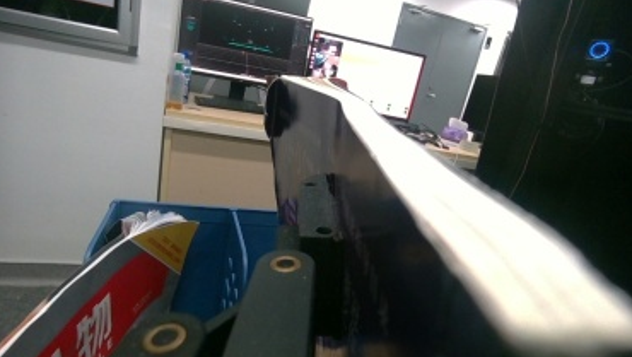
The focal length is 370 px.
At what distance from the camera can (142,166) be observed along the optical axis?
1393 mm

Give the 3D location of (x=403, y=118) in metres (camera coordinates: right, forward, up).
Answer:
(0.484, 2.065, 0.329)

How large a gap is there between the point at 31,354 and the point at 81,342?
0.031 m

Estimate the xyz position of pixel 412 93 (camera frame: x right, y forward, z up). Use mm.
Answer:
(521, 2029, 462)

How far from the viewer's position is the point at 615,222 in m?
1.363

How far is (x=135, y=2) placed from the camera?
1.199m

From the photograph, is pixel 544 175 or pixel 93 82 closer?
pixel 93 82

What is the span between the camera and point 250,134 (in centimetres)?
145.3

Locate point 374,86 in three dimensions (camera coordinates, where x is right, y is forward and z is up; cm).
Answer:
(30.8, 196.3, 48.4)

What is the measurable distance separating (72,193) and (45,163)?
14.1 centimetres

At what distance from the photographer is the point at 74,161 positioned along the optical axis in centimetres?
131.5

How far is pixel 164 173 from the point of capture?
4.712 ft

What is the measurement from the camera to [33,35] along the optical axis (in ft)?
3.796

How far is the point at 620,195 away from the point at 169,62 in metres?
1.684

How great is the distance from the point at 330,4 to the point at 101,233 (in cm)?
466.5

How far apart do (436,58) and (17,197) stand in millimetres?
4954

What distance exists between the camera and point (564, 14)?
1.374 m

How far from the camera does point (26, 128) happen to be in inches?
48.69

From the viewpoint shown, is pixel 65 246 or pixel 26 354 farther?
pixel 65 246

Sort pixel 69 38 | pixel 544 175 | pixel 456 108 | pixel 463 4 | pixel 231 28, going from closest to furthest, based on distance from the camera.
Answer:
pixel 69 38, pixel 544 175, pixel 231 28, pixel 463 4, pixel 456 108

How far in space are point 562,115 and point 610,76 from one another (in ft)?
0.633

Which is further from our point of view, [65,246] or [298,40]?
[298,40]

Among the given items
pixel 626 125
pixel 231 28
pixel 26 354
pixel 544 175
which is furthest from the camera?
pixel 231 28
